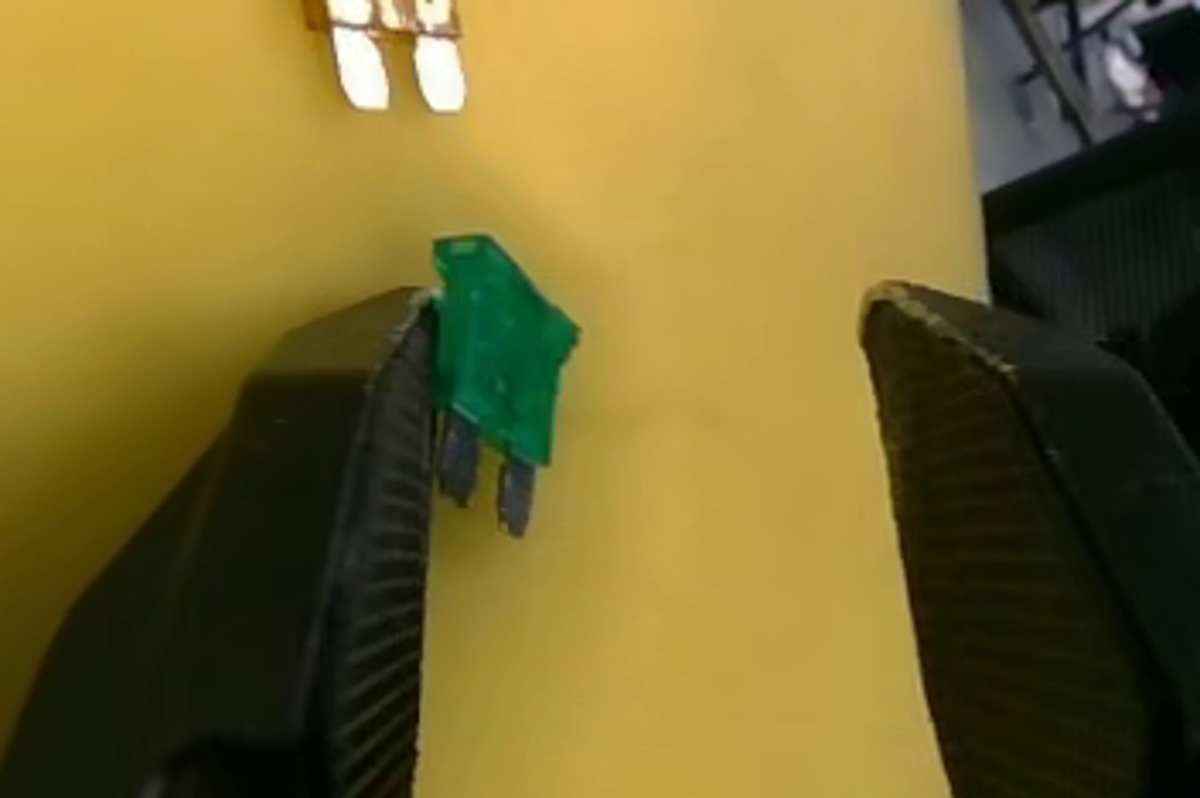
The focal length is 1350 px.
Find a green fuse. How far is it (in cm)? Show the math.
Location: (509, 342)
Opposite edges: (505, 253), (509, 529)
Size in the image = √((509 − 505)² + (529 − 253)²) = 276 px
True size ≈ 2.1 cm
Distance = focal length × true size ÷ size in the image = 1350 × 2.1 ÷ 276 = 10.3 cm
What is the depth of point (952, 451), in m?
0.081
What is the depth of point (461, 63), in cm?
11.4
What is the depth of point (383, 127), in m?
0.104
